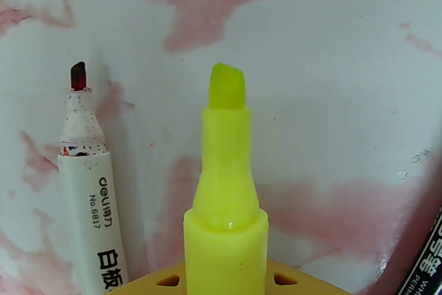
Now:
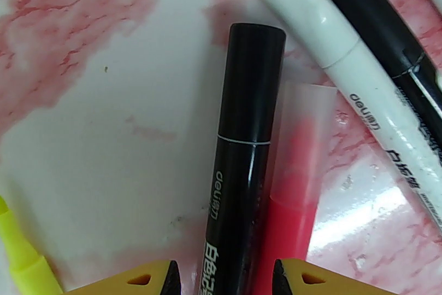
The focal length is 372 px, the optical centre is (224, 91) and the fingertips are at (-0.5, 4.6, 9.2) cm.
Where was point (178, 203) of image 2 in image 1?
[431, 133]
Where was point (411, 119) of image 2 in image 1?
out of view
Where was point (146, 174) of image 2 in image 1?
[408, 90]
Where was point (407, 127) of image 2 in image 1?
out of view
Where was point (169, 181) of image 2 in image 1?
[429, 104]
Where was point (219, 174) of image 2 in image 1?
out of view
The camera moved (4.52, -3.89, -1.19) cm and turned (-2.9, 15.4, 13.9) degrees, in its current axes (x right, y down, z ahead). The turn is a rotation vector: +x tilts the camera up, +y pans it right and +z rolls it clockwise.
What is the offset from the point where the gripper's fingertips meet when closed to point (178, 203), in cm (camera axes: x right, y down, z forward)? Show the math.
Same point in image 1: (431, 133)
Lens distortion: too large to triangulate
Depth by eye ≈ 11.1 cm
Right of the camera ≈ -1.4 cm
Down from the camera ≈ 3.5 cm
From the fingertips = (right, down, depth) - fingertips = (-1.4, 3.5, 11.1) - (-0.5, 4.6, 9.2) = (-0.9, -1.1, 1.9) cm
Is that point where the fingertips would close? no
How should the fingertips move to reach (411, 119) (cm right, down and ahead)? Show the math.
Same point in image 1: out of view, so can't triangulate
Depth by eye ≈ 10.0 cm
Right of the camera ≈ 5.6 cm
Down from the camera ≈ 0.8 cm
From the fingertips = (right, down, depth) - fingertips = (5.6, 0.8, 10.0) - (-0.5, 4.6, 9.2) = (6.1, -3.8, 0.8) cm
Is that point where the fingertips would close? no
